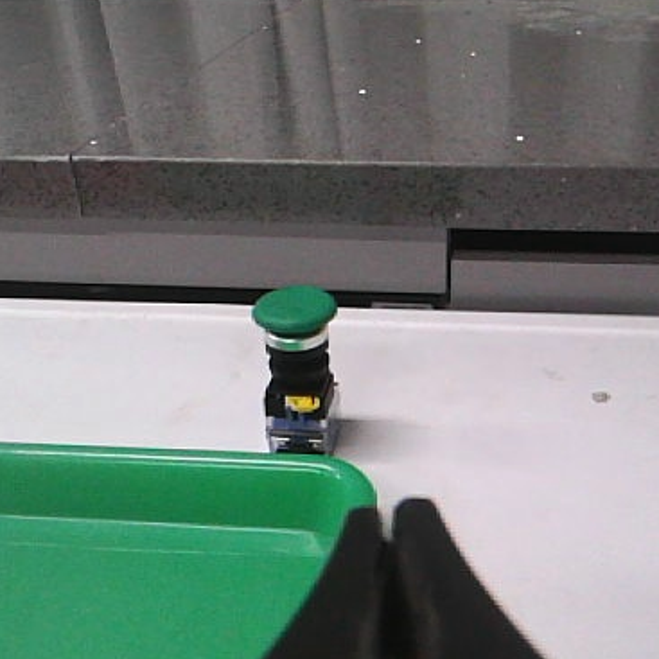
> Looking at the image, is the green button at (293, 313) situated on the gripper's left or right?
Left
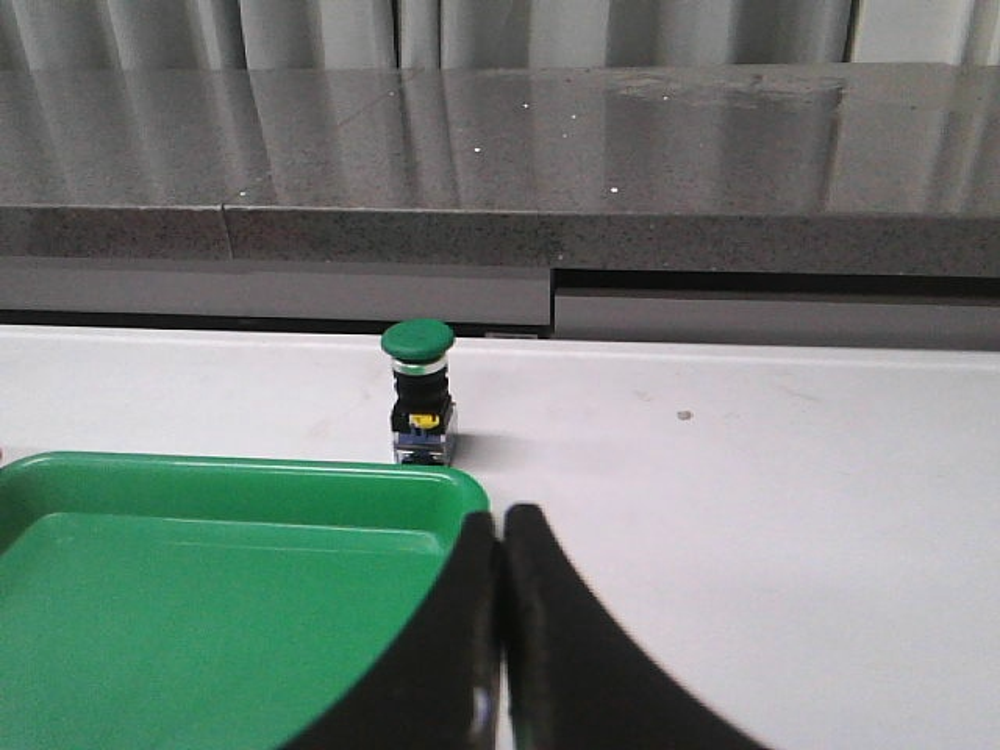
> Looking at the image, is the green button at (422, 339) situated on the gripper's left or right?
Left
